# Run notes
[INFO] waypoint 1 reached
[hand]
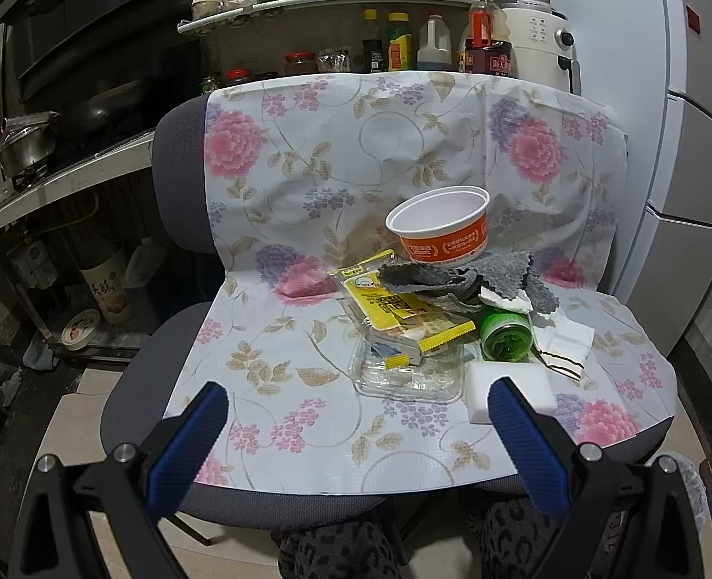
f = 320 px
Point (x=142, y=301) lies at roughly 86.0 centimetres from the camera.
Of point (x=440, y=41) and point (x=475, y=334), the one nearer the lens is point (x=475, y=334).
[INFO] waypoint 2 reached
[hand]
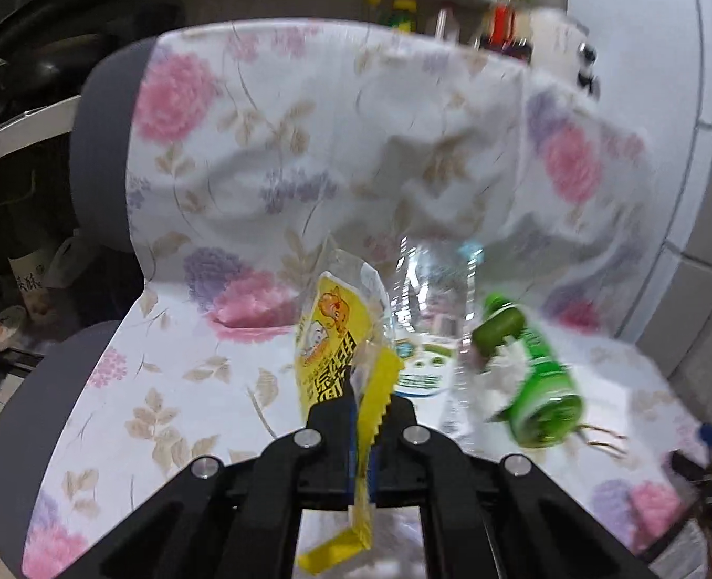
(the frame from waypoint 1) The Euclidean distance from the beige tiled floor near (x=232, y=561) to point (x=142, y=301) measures 78.9 centimetres.
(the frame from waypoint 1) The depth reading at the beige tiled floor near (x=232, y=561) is 52.2 centimetres.
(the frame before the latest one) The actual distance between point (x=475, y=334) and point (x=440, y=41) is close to 72.9 centimetres.
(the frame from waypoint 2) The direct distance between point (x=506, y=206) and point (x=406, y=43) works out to 22.0 centimetres.
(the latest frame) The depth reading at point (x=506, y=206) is 34.6 centimetres.
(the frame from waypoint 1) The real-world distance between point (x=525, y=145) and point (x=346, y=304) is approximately 39.5 centimetres.
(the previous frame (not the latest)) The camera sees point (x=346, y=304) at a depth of 50.9 centimetres.
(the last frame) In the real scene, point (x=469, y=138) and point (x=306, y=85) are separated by 17.9 centimetres, point to point.
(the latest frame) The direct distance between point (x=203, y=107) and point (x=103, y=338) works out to 28.0 centimetres.
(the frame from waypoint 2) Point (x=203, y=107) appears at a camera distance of 26.9 centimetres.
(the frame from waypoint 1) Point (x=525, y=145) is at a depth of 44.0 centimetres.
